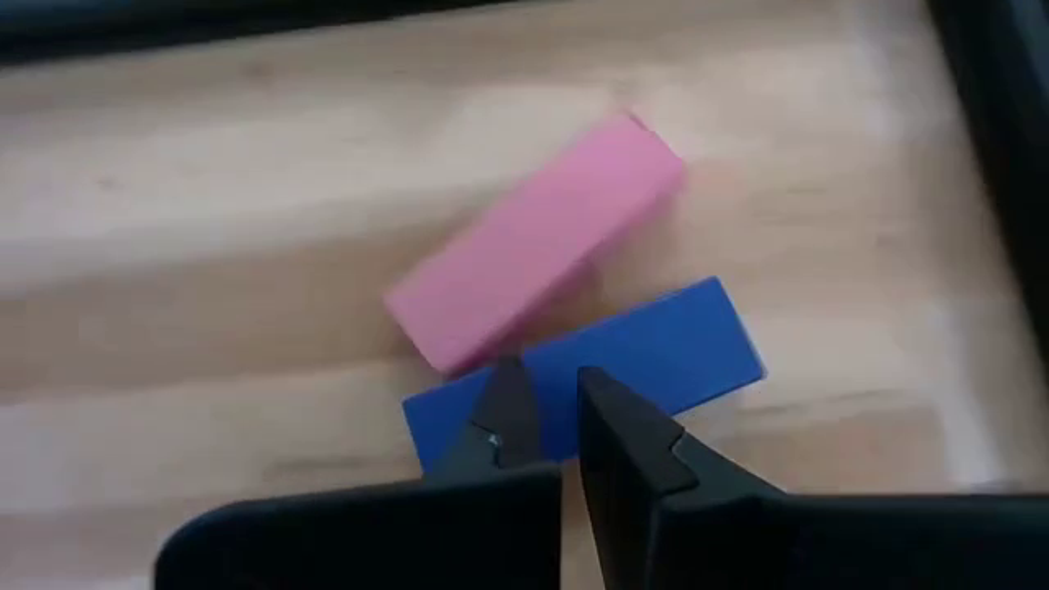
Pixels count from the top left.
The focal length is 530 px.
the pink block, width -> Approximately 1.0 in.
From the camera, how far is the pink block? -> Approximately 4.8 in.
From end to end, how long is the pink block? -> Approximately 3.0 in.
